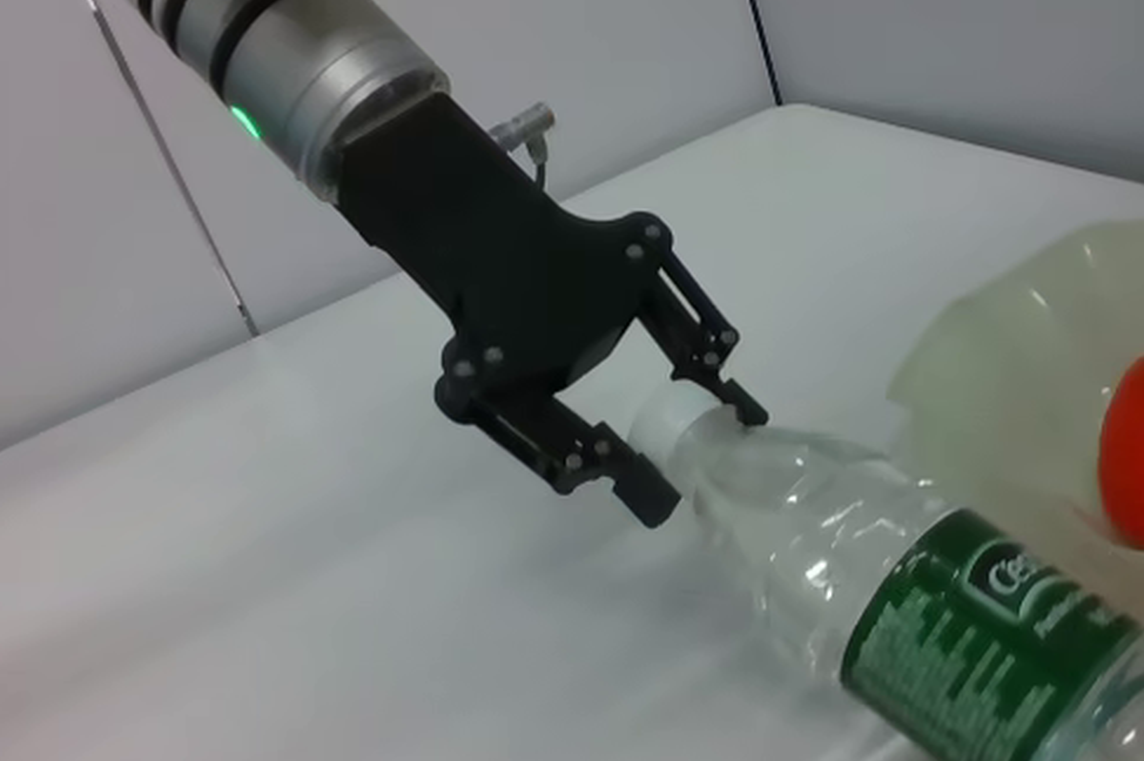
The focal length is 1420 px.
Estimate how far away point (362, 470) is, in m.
0.691
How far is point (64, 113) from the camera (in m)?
0.811
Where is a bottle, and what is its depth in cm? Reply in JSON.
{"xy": [1039, 691], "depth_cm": 34.4}
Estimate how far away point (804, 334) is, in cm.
68.7
